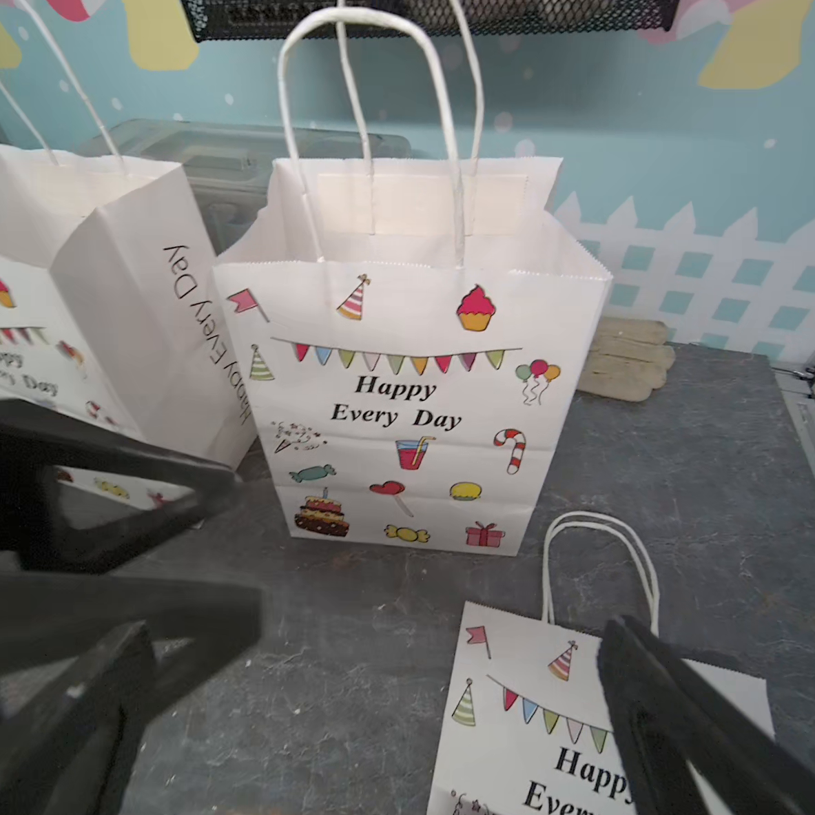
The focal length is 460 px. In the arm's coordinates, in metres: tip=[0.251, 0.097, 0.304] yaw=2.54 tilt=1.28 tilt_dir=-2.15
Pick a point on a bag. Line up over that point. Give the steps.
Bag: pixel (426, 294)
Spot straight below the gripper: below the image
Gap right in the image ~ 0.024 m
Gap up in the image ~ 0.181 m
Image right, in the arm's axes = (cos(yaw), sin(yaw)) = (cos(2.54), sin(2.54)) = (-0.824, 0.566)
Image up, in the arm's axes = (-sin(yaw), cos(yaw)) = (-0.566, -0.824)
Move = gap right * image right + gap up * image up = 0.024 * (-0.824, 0.566) + 0.181 * (-0.566, -0.824) = (-0.122, -0.136) m
New position = tip + move = (0.251, 0.097) + (-0.122, -0.136) = (0.129, -0.039) m
Distance to move = sqrt((-0.122)**2 + (-0.136)**2) = 0.183 m
Lined up already (within 0.02 m)? 0.183 >= 0.02, so no
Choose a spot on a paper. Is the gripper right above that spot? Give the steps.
Paper: pixel (528, 765)
Spot straight below the gripper: below the image
Gap right in the image ~ 0.091 m
Gap up in the image ~ 0.036 m
Image right, in the arm's axes = (cos(yaw), sin(yaw)) = (cos(2.54), sin(2.54)) = (-0.824, 0.566)
Image up, in the arm's axes = (-sin(yaw), cos(yaw)) = (-0.566, -0.824)
Move = gap right * image right + gap up * image up = 0.091 * (-0.824, 0.566) + 0.036 * (-0.566, -0.824) = (-0.095, 0.022) m
New position = tip + move = (0.251, 0.097) + (-0.095, 0.022) = (0.156, 0.119) m
Distance to move = sqrt((-0.095)**2 + 0.022**2) = 0.098 m
Lined up (within 0.02 m)? 0.098 >= 0.02, so no
